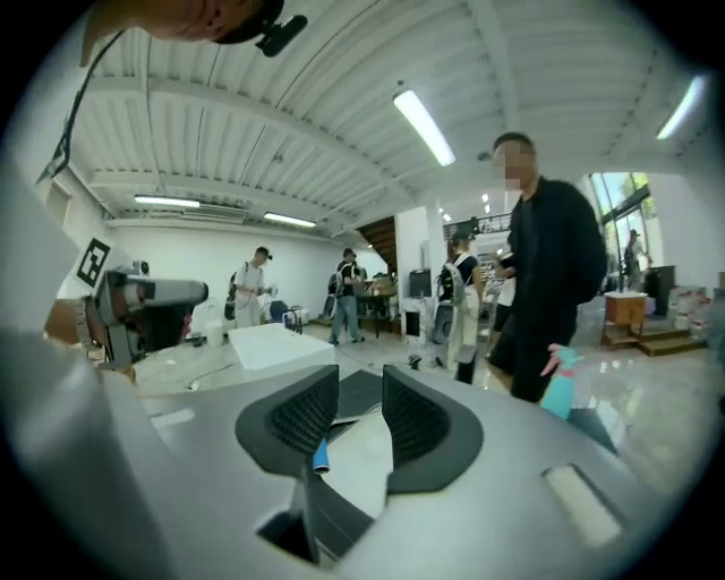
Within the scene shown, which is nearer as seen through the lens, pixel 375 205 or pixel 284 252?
pixel 375 205

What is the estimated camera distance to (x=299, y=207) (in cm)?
334.9

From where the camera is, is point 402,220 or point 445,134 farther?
point 402,220

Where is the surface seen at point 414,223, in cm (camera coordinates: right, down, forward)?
(131.6, -156.9, 419.3)

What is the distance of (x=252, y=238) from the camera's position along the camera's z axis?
4098mm

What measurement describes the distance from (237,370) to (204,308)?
2.162m

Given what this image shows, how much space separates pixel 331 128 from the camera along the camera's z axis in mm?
1592

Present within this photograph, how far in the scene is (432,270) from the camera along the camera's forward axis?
3036 millimetres

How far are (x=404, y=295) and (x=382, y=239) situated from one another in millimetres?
2055

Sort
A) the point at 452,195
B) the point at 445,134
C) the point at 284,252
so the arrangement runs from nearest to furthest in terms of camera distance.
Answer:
the point at 445,134
the point at 452,195
the point at 284,252

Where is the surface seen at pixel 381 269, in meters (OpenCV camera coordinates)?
(0.755, -0.643, 7.050)

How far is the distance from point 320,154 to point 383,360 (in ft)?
10.277

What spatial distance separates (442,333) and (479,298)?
1.919 feet

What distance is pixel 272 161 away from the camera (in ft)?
6.655

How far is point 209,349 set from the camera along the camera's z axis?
266.7cm

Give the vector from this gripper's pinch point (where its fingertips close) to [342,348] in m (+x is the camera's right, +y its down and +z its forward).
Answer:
(-0.358, 1.096, 2.859)

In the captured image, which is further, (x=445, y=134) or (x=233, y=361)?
(x=233, y=361)

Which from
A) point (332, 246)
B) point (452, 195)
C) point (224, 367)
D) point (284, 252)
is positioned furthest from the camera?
point (332, 246)

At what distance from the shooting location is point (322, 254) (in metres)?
5.569

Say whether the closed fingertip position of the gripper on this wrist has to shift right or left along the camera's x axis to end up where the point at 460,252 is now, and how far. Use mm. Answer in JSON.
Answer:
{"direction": "right", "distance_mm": 1124}

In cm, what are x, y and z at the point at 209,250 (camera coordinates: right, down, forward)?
(-378.8, -82.7, 335.1)

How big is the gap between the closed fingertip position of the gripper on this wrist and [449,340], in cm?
204.4

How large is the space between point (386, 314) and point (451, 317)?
6.800ft

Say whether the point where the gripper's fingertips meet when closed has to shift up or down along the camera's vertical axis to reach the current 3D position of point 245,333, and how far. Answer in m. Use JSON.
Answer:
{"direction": "down", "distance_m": 0.588}

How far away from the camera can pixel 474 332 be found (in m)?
1.738

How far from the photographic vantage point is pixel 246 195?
2.536 meters

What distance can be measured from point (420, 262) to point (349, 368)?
319.5 cm
